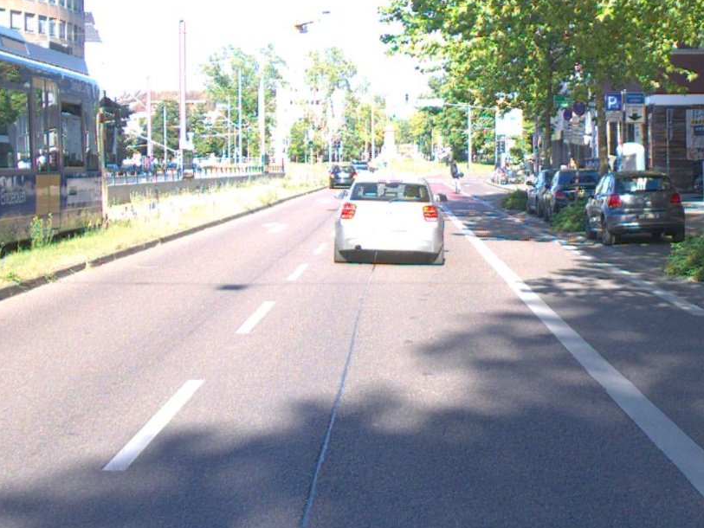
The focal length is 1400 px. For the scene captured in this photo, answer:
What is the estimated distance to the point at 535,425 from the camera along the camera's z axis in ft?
28.9

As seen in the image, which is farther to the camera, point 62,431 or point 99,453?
point 62,431

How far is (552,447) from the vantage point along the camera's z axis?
8.27m

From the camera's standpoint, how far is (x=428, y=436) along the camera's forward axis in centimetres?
846

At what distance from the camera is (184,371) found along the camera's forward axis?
1100 cm

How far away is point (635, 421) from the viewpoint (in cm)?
892

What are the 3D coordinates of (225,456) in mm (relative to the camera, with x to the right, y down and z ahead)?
(-692, 1010, 7841)

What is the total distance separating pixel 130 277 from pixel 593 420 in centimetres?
1202

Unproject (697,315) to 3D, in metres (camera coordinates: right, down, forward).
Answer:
(3.98, 0.57, 16.00)

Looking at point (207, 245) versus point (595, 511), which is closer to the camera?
point (595, 511)

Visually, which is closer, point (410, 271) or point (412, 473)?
point (412, 473)

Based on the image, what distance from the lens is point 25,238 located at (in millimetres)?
21476

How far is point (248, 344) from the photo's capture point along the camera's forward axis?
1287cm

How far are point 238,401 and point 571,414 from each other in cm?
225

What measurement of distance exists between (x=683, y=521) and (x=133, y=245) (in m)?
18.9

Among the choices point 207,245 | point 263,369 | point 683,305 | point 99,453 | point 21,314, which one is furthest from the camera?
point 207,245

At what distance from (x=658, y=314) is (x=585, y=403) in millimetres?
6614

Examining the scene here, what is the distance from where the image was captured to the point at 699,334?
14111 millimetres

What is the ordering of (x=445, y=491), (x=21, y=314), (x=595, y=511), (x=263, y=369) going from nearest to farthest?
1. (x=595, y=511)
2. (x=445, y=491)
3. (x=263, y=369)
4. (x=21, y=314)

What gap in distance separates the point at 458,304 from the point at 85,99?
36.9 ft

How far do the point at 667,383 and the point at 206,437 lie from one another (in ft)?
12.8

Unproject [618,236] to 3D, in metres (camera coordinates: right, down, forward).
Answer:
(5.51, -0.53, 28.60)

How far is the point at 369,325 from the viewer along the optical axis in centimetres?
1453
